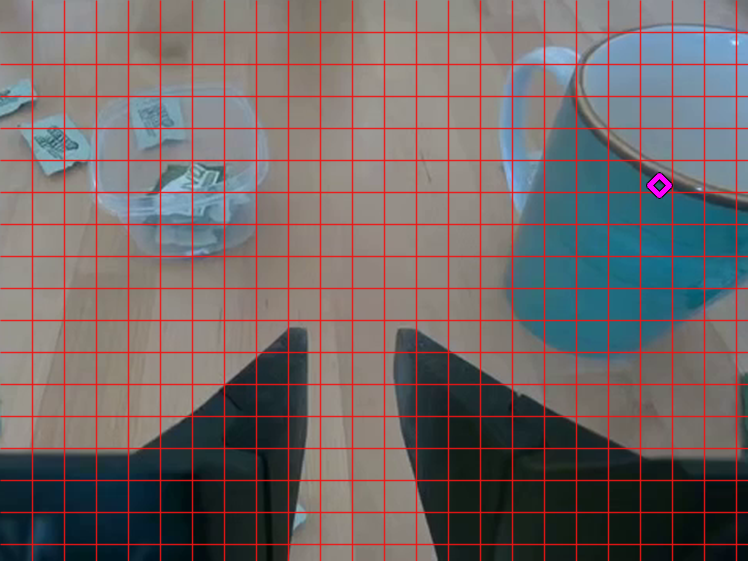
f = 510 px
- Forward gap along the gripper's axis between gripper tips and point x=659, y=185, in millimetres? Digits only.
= 56
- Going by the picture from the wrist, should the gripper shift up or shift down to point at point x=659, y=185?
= up
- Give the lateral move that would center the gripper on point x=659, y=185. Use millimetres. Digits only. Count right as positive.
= 96
